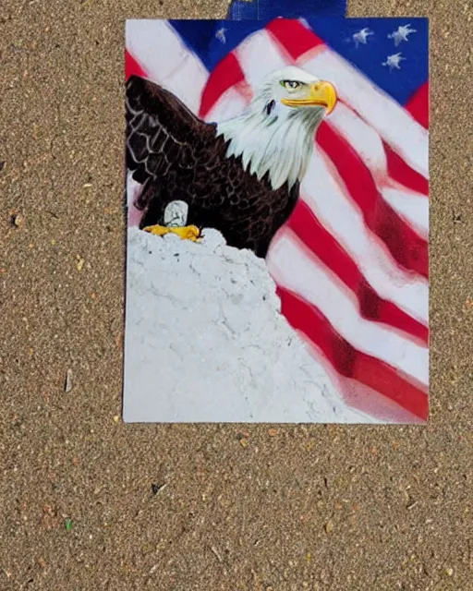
How far into the scene is the postcard near 278,221, counting from the camera? In meters, please.
0.367
Measure the spot at pixel 36,288 to the postcard near 278,221, straight line. In meters, please.
0.100
How far back from the lens is the spot at pixel 36,288? In meters, please.
0.367
what's the real distance the spot at pixel 157,334 to the spot at pixel 49,295
In meters, please.
0.046
what is distance of the spot at pixel 157,334 to the camera
In meters, please.
0.365
